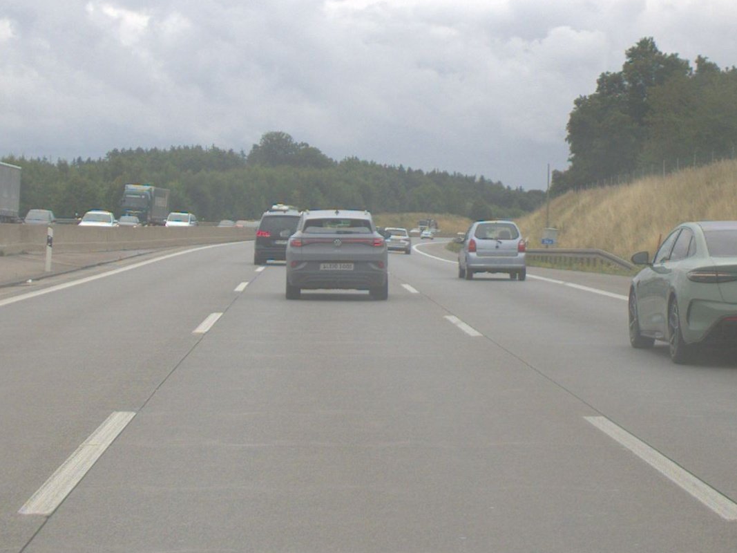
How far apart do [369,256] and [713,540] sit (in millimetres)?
29040

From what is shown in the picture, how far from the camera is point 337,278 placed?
4023 cm

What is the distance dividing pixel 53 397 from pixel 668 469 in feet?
20.7

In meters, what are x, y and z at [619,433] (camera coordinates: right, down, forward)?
(1.74, 1.08, 16.53)

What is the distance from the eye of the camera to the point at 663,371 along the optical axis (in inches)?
904

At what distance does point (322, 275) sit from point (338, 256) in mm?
446

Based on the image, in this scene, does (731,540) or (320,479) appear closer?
(731,540)

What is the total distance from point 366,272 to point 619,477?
26.6 metres

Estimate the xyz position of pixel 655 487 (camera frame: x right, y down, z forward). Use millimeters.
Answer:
(1592, 1163, 13215)

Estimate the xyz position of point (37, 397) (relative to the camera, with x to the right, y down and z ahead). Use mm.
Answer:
(-2649, 958, 18884)

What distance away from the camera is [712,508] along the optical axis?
12.3 metres

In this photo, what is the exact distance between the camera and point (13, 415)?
17329 millimetres

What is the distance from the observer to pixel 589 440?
15859 millimetres

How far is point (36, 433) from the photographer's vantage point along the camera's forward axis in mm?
15907

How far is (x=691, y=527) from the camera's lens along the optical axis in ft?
38.0

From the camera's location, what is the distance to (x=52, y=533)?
11116mm

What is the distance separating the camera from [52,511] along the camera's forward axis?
1186cm

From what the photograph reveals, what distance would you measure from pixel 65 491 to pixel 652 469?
11.7 ft

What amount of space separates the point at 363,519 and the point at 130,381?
30.0ft
